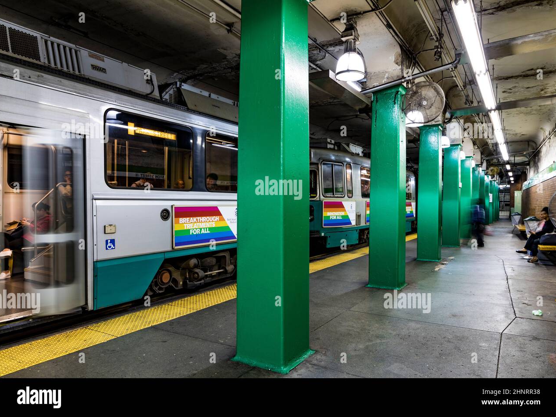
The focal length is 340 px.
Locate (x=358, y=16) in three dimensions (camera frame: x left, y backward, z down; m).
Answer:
(-1.23, -5.16, -2.92)

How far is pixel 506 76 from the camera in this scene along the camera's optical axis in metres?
9.62

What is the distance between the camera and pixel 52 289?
12.5 ft

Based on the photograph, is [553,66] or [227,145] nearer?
[227,145]

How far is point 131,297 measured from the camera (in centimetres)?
439

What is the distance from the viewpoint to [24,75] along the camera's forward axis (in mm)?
3482

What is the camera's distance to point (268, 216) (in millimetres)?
2936

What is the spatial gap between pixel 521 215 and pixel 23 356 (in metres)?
26.5

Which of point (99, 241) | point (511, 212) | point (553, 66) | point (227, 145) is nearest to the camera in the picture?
point (99, 241)

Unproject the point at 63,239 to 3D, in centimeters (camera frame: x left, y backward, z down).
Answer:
(244, -385, 35)

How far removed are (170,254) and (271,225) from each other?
2.44 m

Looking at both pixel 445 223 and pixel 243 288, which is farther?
pixel 445 223

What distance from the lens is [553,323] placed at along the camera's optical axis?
156 inches

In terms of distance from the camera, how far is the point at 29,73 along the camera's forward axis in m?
3.54

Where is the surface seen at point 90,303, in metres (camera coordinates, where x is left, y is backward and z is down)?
(2.17, -3.92, 1.10)

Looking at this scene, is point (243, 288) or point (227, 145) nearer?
point (243, 288)

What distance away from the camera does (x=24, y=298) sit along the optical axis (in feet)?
12.6

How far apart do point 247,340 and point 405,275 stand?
14.7ft

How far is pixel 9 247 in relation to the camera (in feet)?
19.2

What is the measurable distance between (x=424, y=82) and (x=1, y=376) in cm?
654

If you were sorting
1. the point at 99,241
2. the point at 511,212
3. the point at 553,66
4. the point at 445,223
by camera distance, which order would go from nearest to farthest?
the point at 99,241, the point at 553,66, the point at 445,223, the point at 511,212

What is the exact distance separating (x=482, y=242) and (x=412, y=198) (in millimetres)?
4489
